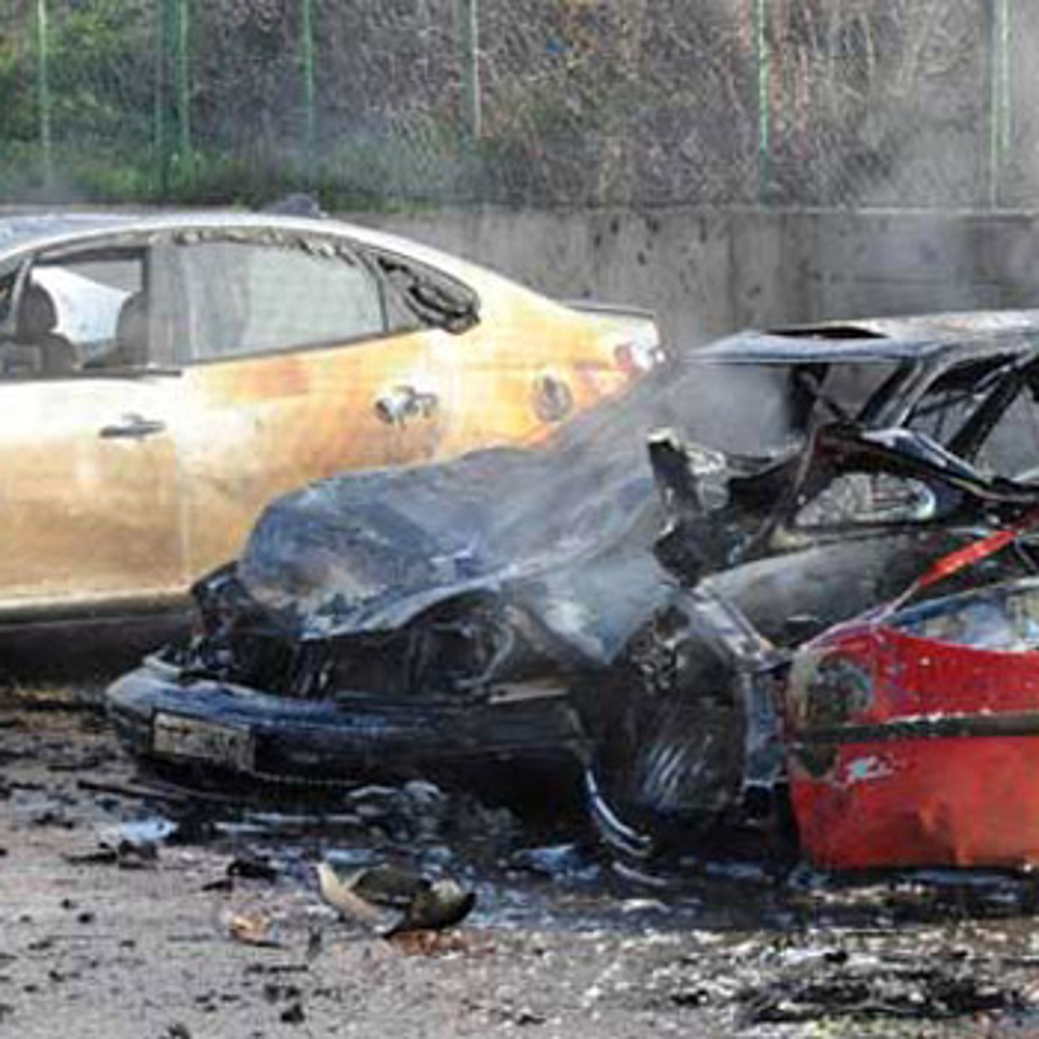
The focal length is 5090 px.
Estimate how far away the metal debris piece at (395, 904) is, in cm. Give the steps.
Edges: (314, 871), (474, 907)
Actual size ≈ 39.3 cm
Size in pixels = √((474 - 314)² + (907 - 871)²) = 164 px
Distance = focal length · actual size / size in pixels = 5090 · 39.3 / 164 = 1219.7 cm
